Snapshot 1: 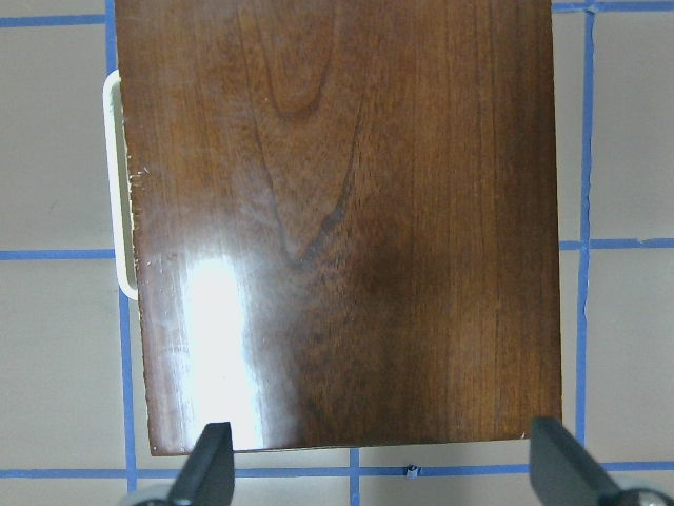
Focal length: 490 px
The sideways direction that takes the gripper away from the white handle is right.
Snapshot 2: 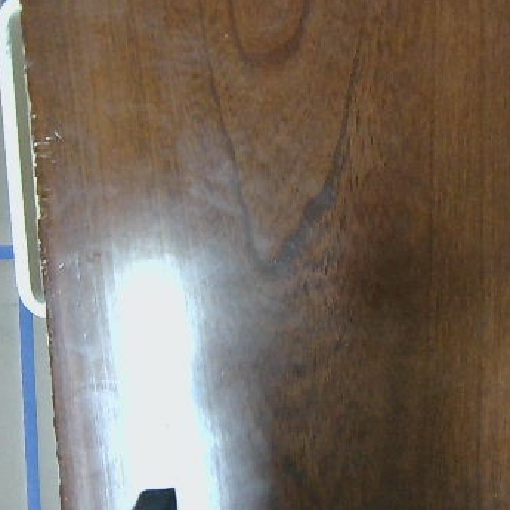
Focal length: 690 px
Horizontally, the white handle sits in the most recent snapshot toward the left.
